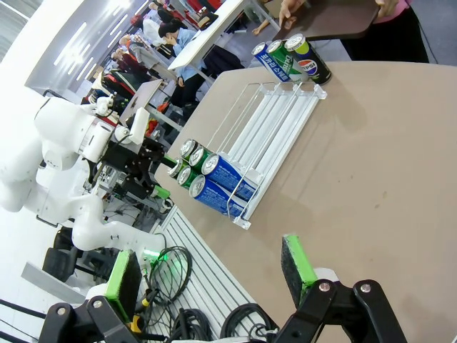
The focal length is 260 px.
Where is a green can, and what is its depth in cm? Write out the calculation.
Position in the image: (188, 174)
Edges: (180, 185), (192, 169)
Apparent size = √((192 - 180)² + (185 - 169)²) = 20 px
Physical size ≈ 4.6 cm
Depth = focal length × physical size / apparent size = 260 × 4.6 / 20 = 59.8 cm
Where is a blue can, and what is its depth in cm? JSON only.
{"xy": [203, 189], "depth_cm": 52.1}
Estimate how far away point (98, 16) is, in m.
3.598
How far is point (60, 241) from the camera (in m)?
3.438
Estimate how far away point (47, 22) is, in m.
3.079
